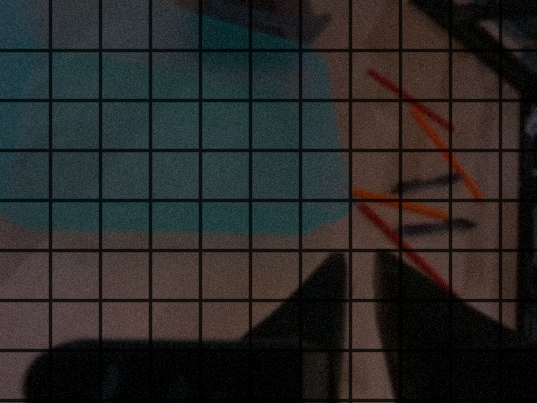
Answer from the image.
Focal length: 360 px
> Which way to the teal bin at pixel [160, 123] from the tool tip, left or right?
Left
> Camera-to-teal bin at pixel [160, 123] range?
Approx. 33.2 cm
